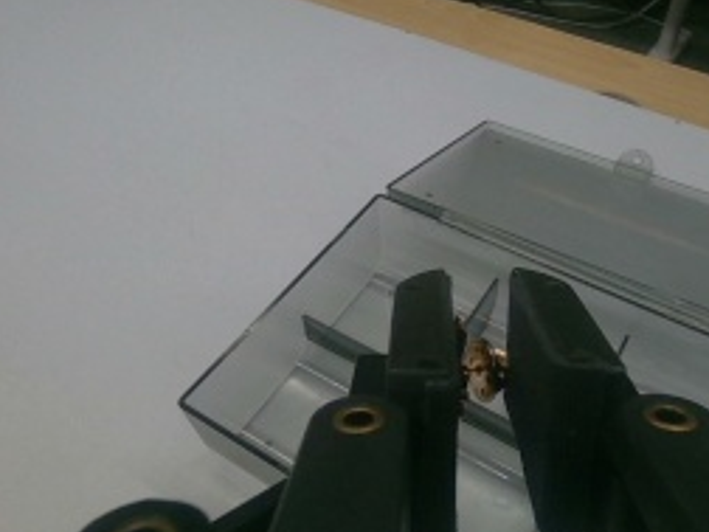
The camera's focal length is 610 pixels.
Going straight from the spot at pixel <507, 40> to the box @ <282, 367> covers three hundred eighteen millimetres.
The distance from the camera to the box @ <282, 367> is two hundred fifty-four millimetres.
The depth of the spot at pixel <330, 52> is four hundred thirty-two millimetres.
